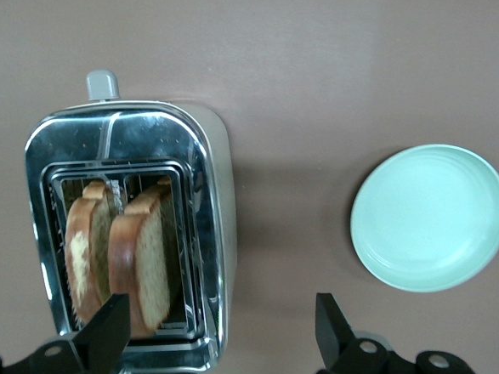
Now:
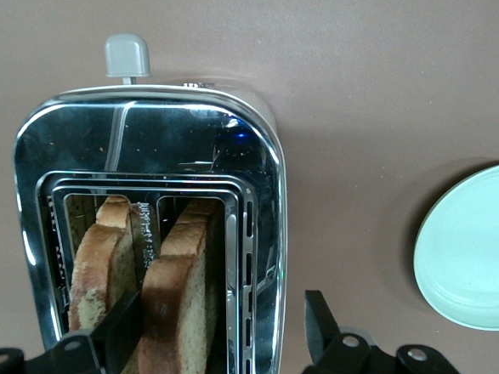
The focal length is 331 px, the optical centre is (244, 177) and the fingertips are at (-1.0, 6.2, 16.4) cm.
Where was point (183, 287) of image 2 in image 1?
[139, 232]
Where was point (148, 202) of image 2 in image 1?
[117, 180]
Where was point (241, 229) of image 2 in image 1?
[184, 197]
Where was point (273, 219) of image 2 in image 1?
[204, 187]
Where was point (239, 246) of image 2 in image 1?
[183, 209]
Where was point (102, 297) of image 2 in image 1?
[86, 237]
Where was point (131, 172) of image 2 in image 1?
[104, 159]
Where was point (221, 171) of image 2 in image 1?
[165, 154]
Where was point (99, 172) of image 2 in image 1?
[83, 162]
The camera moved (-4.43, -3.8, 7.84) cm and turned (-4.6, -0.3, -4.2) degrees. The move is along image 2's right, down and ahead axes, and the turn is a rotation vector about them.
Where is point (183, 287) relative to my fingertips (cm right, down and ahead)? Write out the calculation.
Match in image 1: (139, 232)
Lens distortion: small
Corrected for the turn = (139, 232) rotated by (4.6, 0.3, 4.2) degrees = (139, 197)
Shift in y = 197 - 287 = -90 px
Pixels from centre = 197 - 177 = 20 px
Depth = (focal length * move down - pixels from centre * move ahead) / shift = (331 * (-3.8) - 20 * 7.84) / (-90) = (-1257.8 - 156.8) / (-90) = -1414.6 / (-90) = 15.7 cm
Right of the camera = (x - centre x) * depth / focal length = (183 - 244) * 15.7 / 331 = -2.9 cm
Down from the camera = (y - centre y) * depth / focal length = (287 - 177) * 15.7 / 331 = 5.2 cm
Offset = (right, down, depth) - fingertips = (-2.9, 5.2, 15.7) - (-1.0, 6.2, 16.4) = (-1.9, -1.0, -0.7) cm
Between the fingers? yes
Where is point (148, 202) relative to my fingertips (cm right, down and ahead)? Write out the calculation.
Match in image 1: (117, 180)
Lens distortion: small
Corrected for the turn = (117, 180) rotated by (4.6, 0.3, 4.2) degrees = (120, 144)
Shift in y = 144 - 202 = -58 px
Pixels from centre = 144 - 177 = -33 px
Depth = (focal length * move down - pixels from centre * move ahead) / shift = (331 * (-3.8) - (-33) * 7.84) / (-58) = (-1257.8 - (-258.72)) / (-58) = -999.08 / (-58) = 17.2 cm
Right of the camera = (x - centre x) * depth / focal length = (148 - 244) * 17.2 / 331 = -5.0 cm
Down from the camera = (y - centre y) * depth / focal length = (202 - 177) * 17.2 / 331 = 1.3 cm
Offset = (right, down, depth) - fingertips = (-5.0, 1.3, 17.2) - (-1.0, 6.2, 16.4) = (-4.0, -4.9, 0.8) cm
Between the fingers? no
